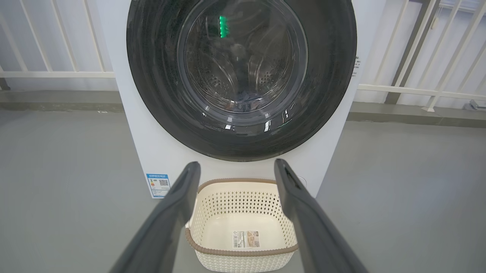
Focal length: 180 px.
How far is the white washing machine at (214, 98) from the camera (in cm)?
43.8
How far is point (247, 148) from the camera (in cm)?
47.5
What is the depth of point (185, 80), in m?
0.431
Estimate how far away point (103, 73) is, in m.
0.979
